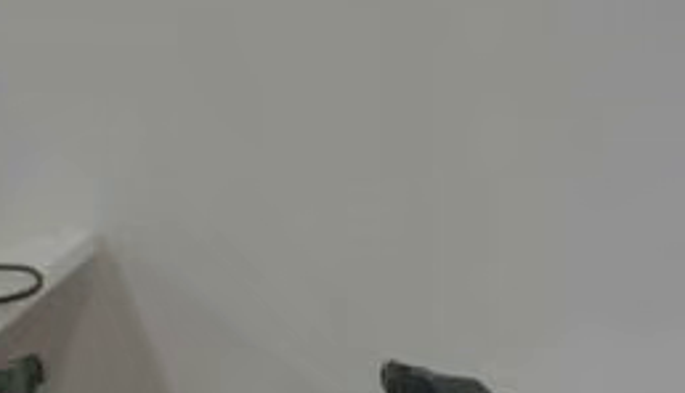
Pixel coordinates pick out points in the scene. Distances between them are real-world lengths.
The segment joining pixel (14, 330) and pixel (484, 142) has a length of 44.1 cm.
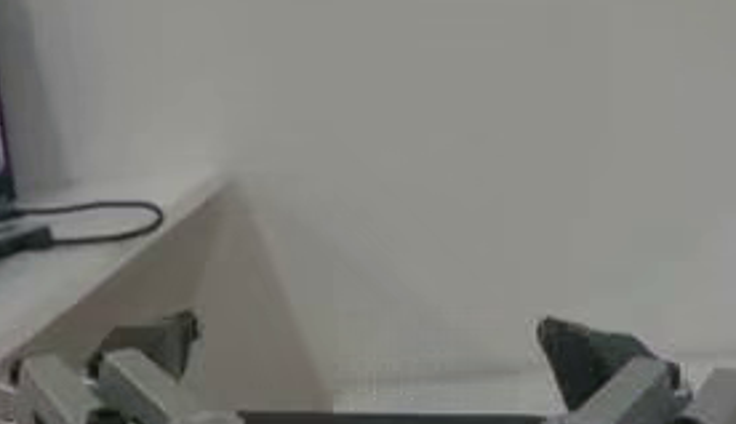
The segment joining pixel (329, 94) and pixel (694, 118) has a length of 27.8 cm.
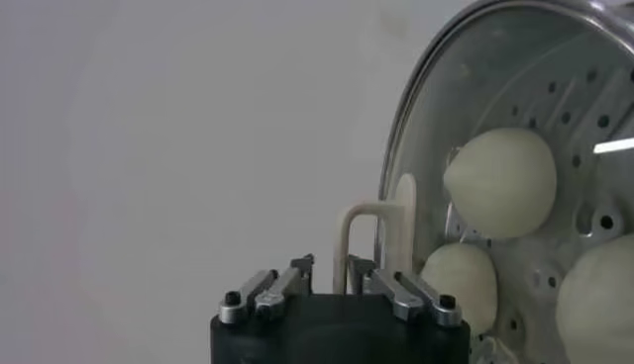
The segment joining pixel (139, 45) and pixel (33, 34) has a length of 16.5 cm.
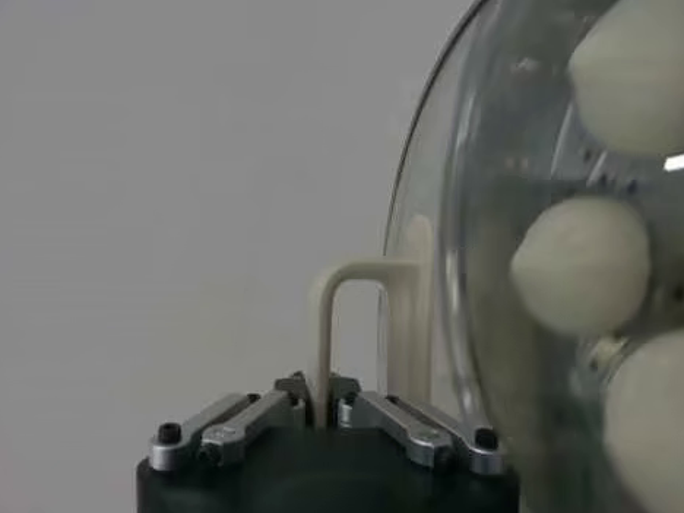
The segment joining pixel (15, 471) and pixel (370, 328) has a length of 42.5 cm.
